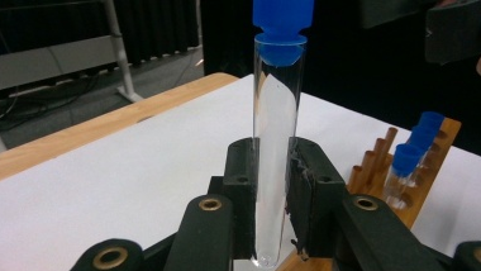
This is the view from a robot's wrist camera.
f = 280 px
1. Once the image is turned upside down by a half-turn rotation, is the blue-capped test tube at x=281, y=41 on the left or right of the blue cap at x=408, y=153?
right
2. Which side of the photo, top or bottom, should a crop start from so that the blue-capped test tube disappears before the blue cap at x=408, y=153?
top
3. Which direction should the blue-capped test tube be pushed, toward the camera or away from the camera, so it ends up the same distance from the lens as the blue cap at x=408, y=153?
away from the camera
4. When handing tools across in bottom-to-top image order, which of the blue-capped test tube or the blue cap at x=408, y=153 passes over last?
the blue-capped test tube
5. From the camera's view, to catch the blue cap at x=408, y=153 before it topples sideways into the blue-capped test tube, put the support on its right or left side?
left
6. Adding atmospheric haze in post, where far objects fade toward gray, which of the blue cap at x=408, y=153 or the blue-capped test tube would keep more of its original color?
the blue-capped test tube
